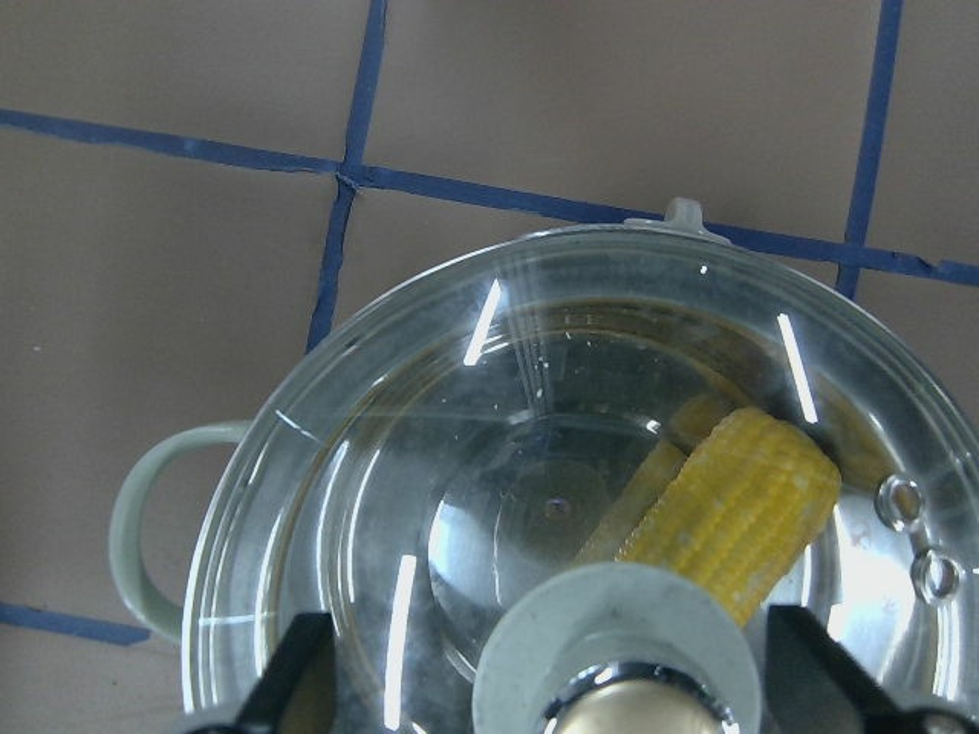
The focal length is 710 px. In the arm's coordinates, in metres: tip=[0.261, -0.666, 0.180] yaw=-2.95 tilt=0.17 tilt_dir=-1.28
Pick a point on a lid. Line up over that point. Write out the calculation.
Lid: at (436, 459)
Where the gripper would land: (542, 607)
Offset right in the picture ≈ -0.038 m
Offset up in the picture ≈ 0.027 m
Picture right, in the arm's axes = (cos(yaw), sin(yaw)) = (cos(-2.95), sin(-2.95)) = (-0.982, -0.190)
Picture up, in the arm's axes = (-sin(yaw), cos(yaw)) = (0.190, -0.982)
Move = offset right · picture right + offset up · picture up = -0.038 · (-0.982, -0.190) + 0.027 · (0.190, -0.982) = (0.042, -0.019) m
Goal = tip + move = (0.261, -0.666) + (0.042, -0.019) = (0.303, -0.685) m
Length of the move = √(0.042² + (-0.019)²) = 0.046 m
Already lined up (within 0.02 m)? 0.046 ≥ 0.02, so no
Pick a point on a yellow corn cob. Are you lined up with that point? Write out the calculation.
Yellow corn cob: at (753, 496)
Where the gripper would land: (542, 607)
Offset right in the picture ≈ 0.076 m
Offset up in the picture ≈ 0.017 m
Picture right, in the arm's axes = (cos(yaw), sin(yaw)) = (cos(-2.95), sin(-2.95)) = (-0.982, -0.190)
Picture up, in the arm's axes = (-sin(yaw), cos(yaw)) = (0.190, -0.982)
Move = offset right · picture right + offset up · picture up = 0.076 · (-0.982, -0.190) + 0.017 · (0.190, -0.982) = (-0.071, -0.031) m
Goal = tip + move = (0.261, -0.666) + (-0.071, -0.031) = (0.190, -0.697) m
Length of the move = √((-0.071)² + (-0.031)²) = 0.077 m
Lined up (within 0.02 m)? 0.077 ≥ 0.02, so no
